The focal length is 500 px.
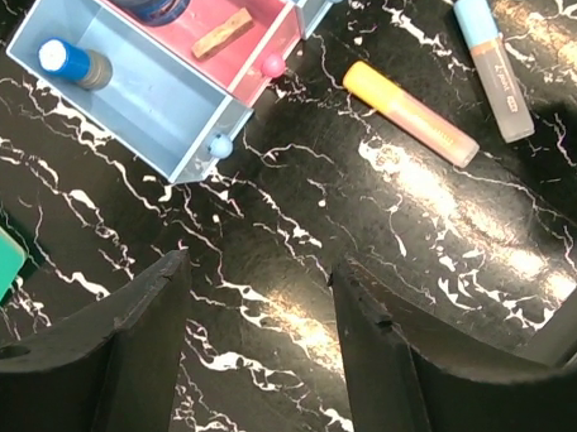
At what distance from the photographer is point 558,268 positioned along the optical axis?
397mm

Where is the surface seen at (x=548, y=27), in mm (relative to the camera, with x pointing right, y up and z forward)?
(205, 149, 388)

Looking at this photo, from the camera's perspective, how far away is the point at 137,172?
0.42 m

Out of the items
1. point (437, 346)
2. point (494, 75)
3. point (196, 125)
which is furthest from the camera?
point (196, 125)

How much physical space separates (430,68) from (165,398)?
35.9 cm

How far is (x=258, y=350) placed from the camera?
420 millimetres

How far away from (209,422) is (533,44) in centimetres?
41.0

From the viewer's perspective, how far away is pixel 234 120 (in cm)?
37.7

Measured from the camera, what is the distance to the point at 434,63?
0.40 m

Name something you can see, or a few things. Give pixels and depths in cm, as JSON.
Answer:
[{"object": "light-blue marker", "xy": [492, 65], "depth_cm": 37.8}, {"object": "orange marker", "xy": [411, 113], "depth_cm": 38.4}]

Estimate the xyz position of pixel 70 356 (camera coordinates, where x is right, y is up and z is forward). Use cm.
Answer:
(-3.0, -1.9, 6.7)

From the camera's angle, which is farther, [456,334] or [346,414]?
[346,414]

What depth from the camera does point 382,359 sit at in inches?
3.41

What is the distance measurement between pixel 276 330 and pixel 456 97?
24.1 cm

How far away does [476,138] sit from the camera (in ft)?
1.30

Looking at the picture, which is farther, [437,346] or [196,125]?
[196,125]

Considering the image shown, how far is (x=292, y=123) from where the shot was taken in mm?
409

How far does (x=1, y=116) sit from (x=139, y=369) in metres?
0.43
